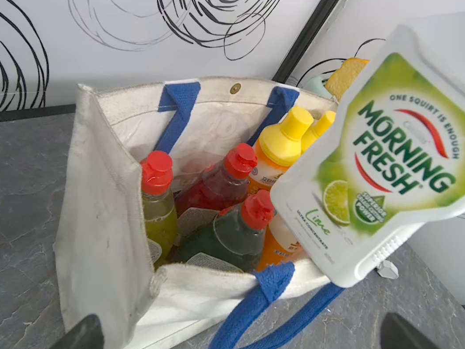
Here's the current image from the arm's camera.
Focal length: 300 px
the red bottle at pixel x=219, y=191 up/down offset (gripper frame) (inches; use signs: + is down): 3.3
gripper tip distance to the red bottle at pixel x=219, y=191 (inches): 8.7
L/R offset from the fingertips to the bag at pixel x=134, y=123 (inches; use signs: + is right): -3.6
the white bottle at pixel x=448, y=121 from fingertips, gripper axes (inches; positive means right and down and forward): (3.9, -1.5, 2.7)
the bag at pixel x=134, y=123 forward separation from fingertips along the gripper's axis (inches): 6.8
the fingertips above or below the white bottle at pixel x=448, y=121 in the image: below
